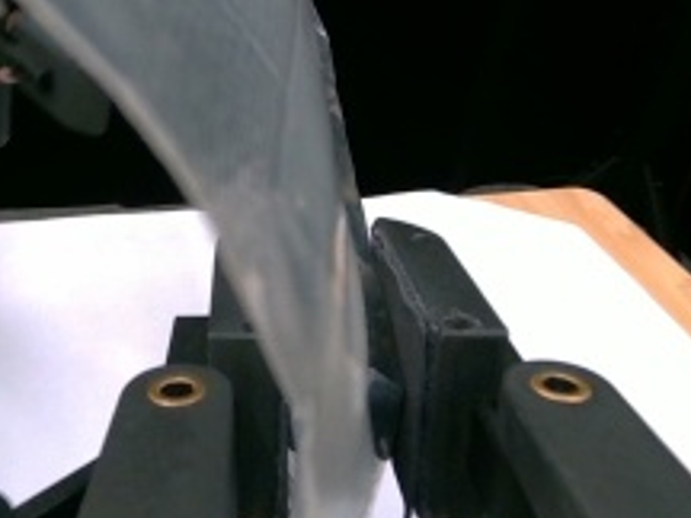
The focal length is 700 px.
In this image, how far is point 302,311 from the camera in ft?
0.277

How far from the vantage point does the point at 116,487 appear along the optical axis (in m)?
0.059

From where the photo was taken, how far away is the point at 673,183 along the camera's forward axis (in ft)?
5.209

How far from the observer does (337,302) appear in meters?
0.091

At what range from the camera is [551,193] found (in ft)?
2.238

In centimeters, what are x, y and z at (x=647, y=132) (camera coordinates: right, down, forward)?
(63.1, -26.9, 153.3)

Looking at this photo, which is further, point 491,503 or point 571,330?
point 571,330

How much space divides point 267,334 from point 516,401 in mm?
27

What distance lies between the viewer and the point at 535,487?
2.69 inches

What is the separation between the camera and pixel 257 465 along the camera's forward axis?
0.080 m

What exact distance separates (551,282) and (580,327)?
0.155 feet

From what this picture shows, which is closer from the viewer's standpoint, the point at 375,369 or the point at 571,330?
the point at 375,369

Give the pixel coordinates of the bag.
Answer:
(260, 164)

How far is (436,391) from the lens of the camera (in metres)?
0.082

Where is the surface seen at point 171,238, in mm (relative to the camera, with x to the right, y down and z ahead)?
(-133, -16, 518)

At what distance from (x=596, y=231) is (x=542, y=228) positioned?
0.215ft

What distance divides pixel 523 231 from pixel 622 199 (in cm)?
116.5
